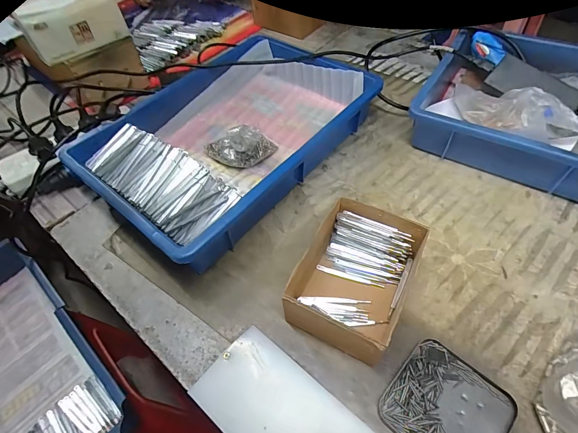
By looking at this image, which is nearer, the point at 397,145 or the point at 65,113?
the point at 397,145

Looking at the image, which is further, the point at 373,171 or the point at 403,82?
the point at 403,82

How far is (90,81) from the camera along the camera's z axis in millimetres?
574

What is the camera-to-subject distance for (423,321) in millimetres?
375

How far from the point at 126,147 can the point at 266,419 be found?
378 mm

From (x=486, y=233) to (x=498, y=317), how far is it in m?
0.116

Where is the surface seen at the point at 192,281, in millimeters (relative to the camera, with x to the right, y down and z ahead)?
(-121, 81, 413)

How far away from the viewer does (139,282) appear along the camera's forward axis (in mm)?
415

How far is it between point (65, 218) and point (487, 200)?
1.986 feet

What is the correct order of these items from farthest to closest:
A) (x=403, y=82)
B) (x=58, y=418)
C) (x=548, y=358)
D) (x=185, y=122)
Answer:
(x=403, y=82)
(x=185, y=122)
(x=58, y=418)
(x=548, y=358)

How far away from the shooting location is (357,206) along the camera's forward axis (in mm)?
399

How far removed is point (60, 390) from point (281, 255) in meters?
0.388

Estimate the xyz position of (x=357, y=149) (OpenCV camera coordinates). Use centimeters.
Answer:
(11.3, -11.0, 54.0)

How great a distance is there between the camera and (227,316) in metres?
0.384

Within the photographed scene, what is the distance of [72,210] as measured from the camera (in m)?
0.482

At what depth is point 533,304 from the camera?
14.94 inches

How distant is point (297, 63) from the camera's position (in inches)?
23.37

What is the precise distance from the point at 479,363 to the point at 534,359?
0.058m

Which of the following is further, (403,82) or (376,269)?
(403,82)

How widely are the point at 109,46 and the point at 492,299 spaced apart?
68.6 cm

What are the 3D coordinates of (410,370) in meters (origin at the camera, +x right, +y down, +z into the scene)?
(0.125, 0.159, 0.339)

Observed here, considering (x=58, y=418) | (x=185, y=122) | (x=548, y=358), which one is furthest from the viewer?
(x=185, y=122)

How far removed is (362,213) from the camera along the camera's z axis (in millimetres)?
397
